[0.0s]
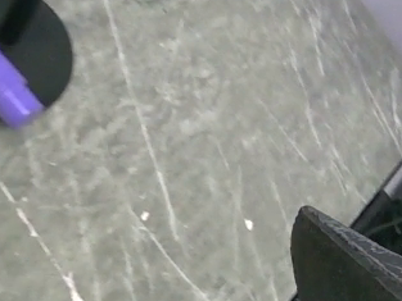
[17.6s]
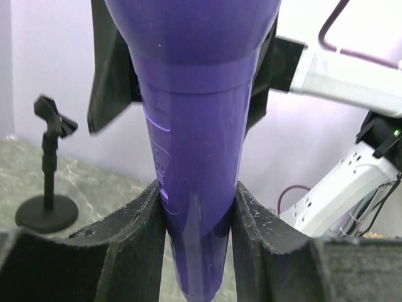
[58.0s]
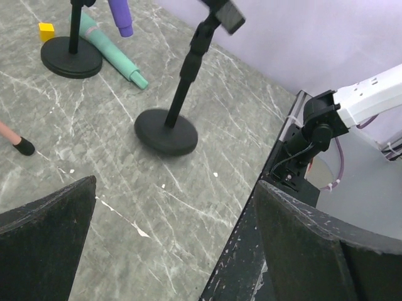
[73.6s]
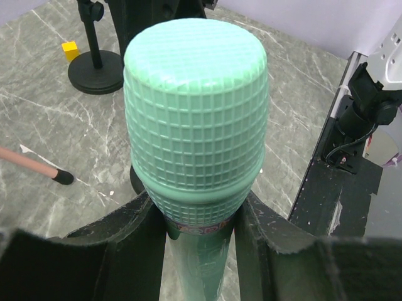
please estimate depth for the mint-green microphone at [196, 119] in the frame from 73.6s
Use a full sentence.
From where the picture was taken, the mint-green microphone at [196, 119] in the frame from 73.6s is about 6.4 centimetres away.
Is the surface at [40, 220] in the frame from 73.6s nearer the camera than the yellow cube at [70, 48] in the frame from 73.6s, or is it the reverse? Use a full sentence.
The surface at [40, 220] in the frame from 73.6s and the yellow cube at [70, 48] in the frame from 73.6s differ in depth, and the closer of them is the surface at [40, 220] in the frame from 73.6s.
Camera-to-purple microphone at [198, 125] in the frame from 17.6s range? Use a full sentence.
The camera is separated from the purple microphone at [198, 125] in the frame from 17.6s by 7.8 centimetres.
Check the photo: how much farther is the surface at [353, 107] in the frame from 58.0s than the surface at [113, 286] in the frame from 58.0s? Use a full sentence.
Depth-wise, the surface at [353, 107] in the frame from 58.0s exceeds the surface at [113, 286] in the frame from 58.0s by 14.7 centimetres.
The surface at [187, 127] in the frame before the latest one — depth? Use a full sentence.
Measured from the camera, the surface at [187, 127] in the frame before the latest one is 49.1 centimetres away.
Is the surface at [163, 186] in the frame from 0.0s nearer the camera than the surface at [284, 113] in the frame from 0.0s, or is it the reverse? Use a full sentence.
For the surface at [163, 186] in the frame from 0.0s versus the surface at [284, 113] in the frame from 0.0s, closer to the camera is the surface at [163, 186] in the frame from 0.0s.
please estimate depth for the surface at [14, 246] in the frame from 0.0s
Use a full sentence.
The range from the camera to the surface at [14, 246] in the frame from 0.0s is 35.7 centimetres.
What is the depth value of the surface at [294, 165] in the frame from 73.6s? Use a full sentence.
Along the camera's viewing axis, the surface at [294, 165] in the frame from 73.6s is 47.7 centimetres out.
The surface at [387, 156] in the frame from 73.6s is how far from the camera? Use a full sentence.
The camera sees the surface at [387, 156] in the frame from 73.6s at a depth of 50.4 centimetres.
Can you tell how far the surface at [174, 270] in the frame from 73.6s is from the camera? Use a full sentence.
The camera is separated from the surface at [174, 270] in the frame from 73.6s by 36.6 centimetres.
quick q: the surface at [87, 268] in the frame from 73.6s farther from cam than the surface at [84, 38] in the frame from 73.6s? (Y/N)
N
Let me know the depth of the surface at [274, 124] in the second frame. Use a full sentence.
The distance from the camera to the surface at [274, 124] in the second frame is 68.5 centimetres.
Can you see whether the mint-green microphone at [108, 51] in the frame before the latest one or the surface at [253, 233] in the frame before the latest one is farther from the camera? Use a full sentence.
Out of the mint-green microphone at [108, 51] in the frame before the latest one and the surface at [253, 233] in the frame before the latest one, the one further from the camera is the mint-green microphone at [108, 51] in the frame before the latest one.
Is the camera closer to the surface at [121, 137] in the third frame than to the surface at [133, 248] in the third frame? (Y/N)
N
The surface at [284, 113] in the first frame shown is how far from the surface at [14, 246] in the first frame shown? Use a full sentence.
In the real scene, the surface at [14, 246] in the first frame shown and the surface at [284, 113] in the first frame shown are separated by 32.5 centimetres, point to point.
